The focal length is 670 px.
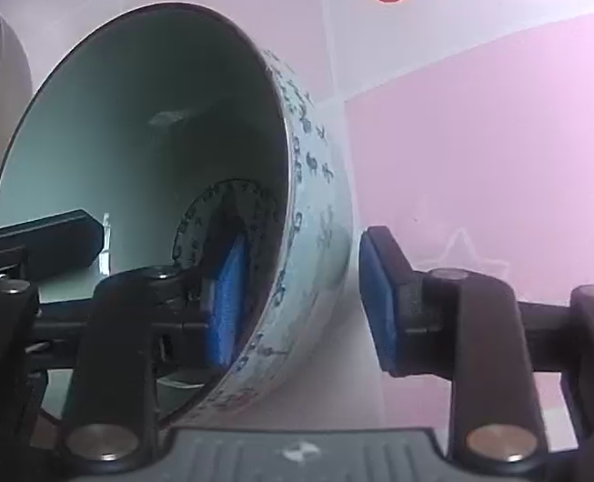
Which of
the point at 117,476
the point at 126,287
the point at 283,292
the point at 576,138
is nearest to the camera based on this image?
the point at 117,476

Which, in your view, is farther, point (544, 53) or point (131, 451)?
point (544, 53)

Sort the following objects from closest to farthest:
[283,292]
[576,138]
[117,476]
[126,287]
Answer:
1. [117,476]
2. [126,287]
3. [283,292]
4. [576,138]

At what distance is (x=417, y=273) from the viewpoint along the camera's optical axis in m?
0.11

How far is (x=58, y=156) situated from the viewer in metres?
0.19

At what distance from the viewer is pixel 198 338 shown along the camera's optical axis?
3.94 inches

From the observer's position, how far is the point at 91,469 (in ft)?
0.20

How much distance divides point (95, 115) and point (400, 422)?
11.9 cm

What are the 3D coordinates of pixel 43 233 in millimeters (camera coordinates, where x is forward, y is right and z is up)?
(191, -74, 0)

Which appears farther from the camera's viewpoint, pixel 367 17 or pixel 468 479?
pixel 367 17

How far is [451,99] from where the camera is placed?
0.18 meters

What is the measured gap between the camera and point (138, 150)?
0.19m

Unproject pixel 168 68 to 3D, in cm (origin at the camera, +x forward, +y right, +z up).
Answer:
(17.9, -3.5, 4.6)

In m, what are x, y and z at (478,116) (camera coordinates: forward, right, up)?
(0.176, 0.049, 0.032)

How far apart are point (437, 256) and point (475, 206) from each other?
0.02m

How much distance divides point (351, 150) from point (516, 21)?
0.06 meters

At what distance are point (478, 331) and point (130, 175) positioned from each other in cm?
13.5

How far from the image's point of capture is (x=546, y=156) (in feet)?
0.54

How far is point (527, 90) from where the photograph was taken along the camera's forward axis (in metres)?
0.17

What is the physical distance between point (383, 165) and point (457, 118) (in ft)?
0.08

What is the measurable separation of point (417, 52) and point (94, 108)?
0.10 meters

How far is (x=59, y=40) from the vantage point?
30.6 cm

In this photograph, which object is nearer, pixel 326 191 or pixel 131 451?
pixel 131 451
